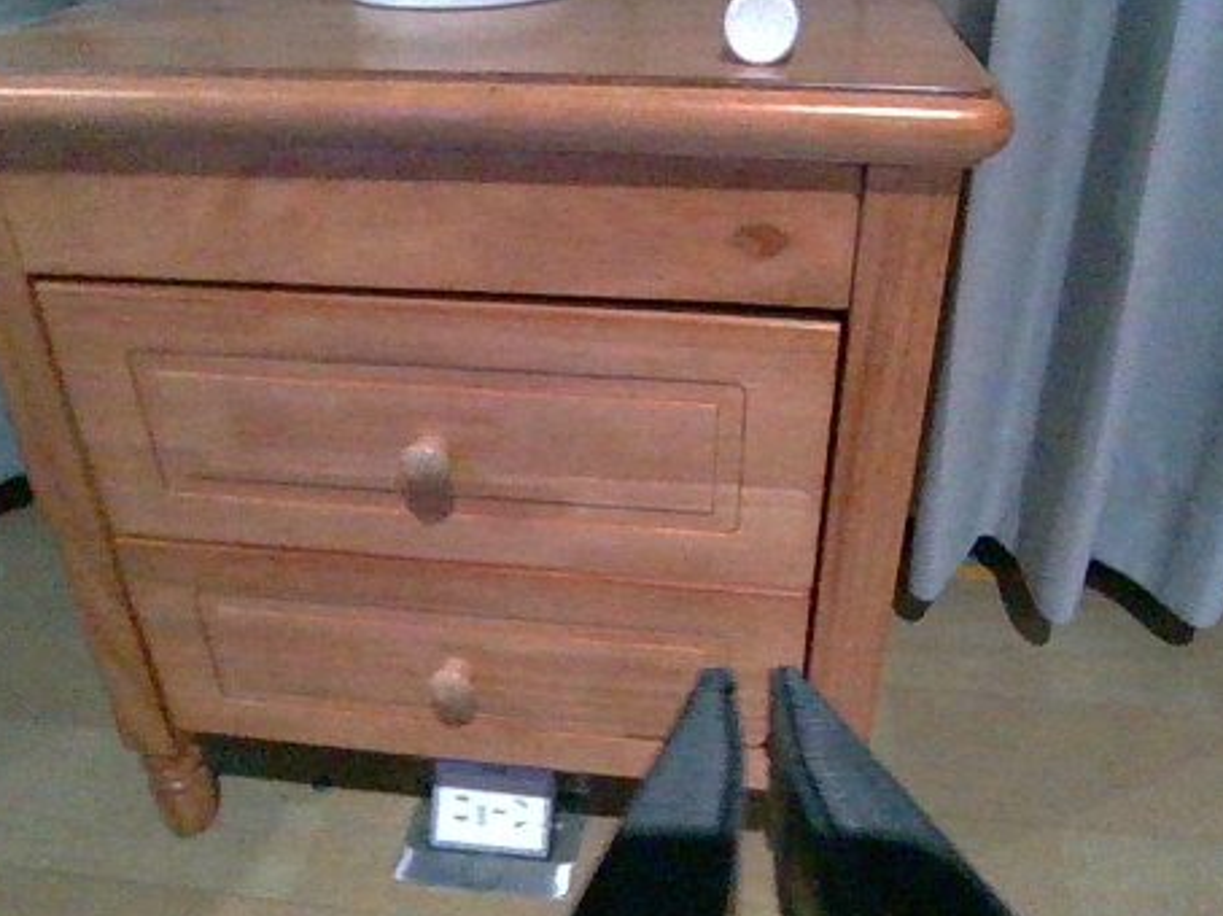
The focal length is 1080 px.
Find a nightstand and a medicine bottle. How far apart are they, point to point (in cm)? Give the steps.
Nightstand: pixel (925, 346), depth ≈ 47.2 cm
Medicine bottle: pixel (761, 20), depth ≈ 44.1 cm
Difference across the image ≈ 15.1 cm
Depth difference = 47.2 − 44.1 = 3.1 cm
Total distance = √(difference across the image² + depth difference²) = √(15.1² + 3.1²) = 15.4 cm
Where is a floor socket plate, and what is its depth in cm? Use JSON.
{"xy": [497, 820], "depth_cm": 71.4}
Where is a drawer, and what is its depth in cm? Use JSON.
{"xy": [435, 435], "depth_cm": 53.2}
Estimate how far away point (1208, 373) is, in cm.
82.5
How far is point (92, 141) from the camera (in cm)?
47.4
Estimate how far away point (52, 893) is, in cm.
69.9
